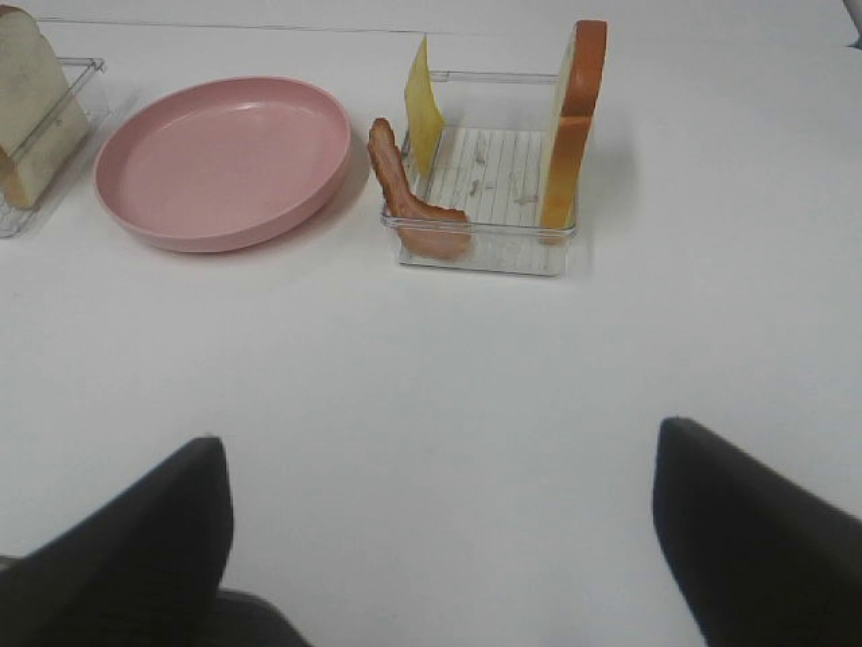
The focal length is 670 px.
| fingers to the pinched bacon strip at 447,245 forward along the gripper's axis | 347 mm |
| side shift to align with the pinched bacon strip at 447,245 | right by 19 mm |
